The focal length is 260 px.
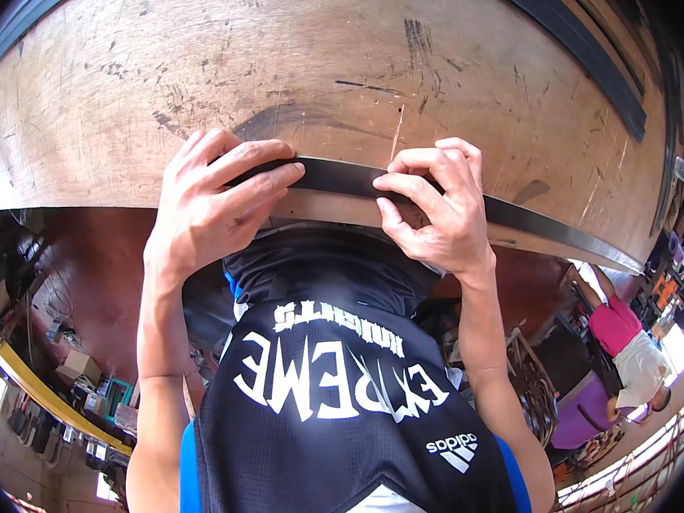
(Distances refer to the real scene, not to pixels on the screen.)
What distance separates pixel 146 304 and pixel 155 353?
0.246 feet

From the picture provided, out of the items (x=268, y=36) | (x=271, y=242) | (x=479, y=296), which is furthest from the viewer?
(x=271, y=242)

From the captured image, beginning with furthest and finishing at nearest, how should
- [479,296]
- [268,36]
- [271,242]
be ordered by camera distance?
[271,242]
[479,296]
[268,36]

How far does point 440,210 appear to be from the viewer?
0.621 ft

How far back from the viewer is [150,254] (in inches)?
7.46

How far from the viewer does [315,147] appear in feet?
0.700

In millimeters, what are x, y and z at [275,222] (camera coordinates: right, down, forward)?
(-108, -55, 416)

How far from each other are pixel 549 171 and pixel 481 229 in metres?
0.158

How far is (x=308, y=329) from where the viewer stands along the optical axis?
28.0 cm

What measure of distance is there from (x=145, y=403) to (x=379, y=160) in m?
0.378

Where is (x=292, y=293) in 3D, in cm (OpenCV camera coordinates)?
(-6.7, 5.0, 35.2)

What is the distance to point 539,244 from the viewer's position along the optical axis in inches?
12.20

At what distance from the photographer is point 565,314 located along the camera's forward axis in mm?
2102

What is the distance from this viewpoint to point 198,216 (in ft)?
0.508

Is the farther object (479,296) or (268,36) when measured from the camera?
(479,296)

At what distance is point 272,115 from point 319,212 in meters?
0.102

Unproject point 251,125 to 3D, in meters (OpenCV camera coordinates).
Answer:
(-0.076, -0.111, 0.194)

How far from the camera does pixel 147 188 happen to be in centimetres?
20.9

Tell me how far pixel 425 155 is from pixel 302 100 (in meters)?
0.110

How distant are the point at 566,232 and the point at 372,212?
0.325 meters

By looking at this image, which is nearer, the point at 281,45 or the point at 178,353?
the point at 281,45

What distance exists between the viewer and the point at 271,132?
0.200 meters

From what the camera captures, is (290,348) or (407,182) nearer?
(407,182)
